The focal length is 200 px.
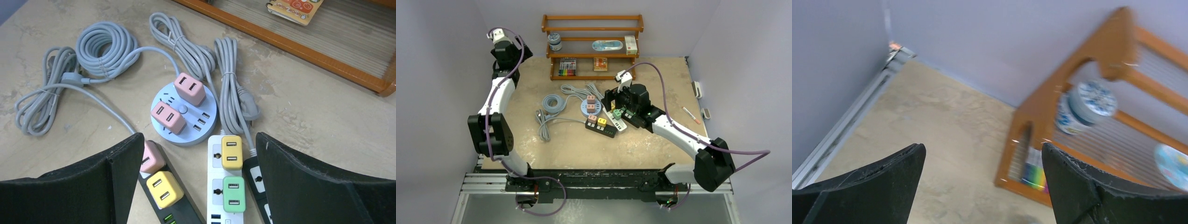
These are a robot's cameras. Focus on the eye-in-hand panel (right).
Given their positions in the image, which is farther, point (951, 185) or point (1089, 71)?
point (951, 185)

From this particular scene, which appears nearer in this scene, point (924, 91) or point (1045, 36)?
point (1045, 36)

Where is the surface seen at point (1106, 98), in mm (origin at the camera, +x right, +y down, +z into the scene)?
(159, -22, 279)

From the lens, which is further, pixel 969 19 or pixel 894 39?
pixel 894 39

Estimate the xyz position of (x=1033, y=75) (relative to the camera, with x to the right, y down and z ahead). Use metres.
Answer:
(0.081, -0.076, 0.401)

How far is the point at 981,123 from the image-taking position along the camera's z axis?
0.451 metres

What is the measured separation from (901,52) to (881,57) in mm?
44

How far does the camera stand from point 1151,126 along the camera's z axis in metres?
0.399

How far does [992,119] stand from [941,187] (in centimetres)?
18.3

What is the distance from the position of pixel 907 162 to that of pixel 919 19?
34.7cm

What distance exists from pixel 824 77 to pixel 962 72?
252 millimetres

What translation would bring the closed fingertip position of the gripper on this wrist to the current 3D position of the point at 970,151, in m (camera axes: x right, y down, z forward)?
(-0.039, 0.053, 0.267)

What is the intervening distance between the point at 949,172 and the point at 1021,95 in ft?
0.745

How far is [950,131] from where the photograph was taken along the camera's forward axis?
0.419 meters

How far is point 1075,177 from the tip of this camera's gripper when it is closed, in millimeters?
74

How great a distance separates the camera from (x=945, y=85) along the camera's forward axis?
0.461m

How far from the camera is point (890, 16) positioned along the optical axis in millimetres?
396

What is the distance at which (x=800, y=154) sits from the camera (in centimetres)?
31.7

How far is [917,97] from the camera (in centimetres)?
42.6

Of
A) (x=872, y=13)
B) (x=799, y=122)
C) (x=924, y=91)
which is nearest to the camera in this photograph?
(x=799, y=122)

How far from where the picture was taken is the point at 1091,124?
28.3 cm

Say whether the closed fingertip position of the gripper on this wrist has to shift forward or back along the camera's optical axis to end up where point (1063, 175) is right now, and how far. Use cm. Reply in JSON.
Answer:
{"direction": "back", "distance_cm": 4.4}

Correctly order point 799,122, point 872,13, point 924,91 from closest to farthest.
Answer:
1. point 799,122
2. point 872,13
3. point 924,91

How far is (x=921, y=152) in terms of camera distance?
140 mm

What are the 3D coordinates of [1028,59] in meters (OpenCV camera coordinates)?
(0.066, -0.102, 0.373)

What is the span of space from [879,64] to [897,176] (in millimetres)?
411

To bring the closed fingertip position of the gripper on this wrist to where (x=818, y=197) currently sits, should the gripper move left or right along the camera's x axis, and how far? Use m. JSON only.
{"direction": "left", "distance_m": 0.044}
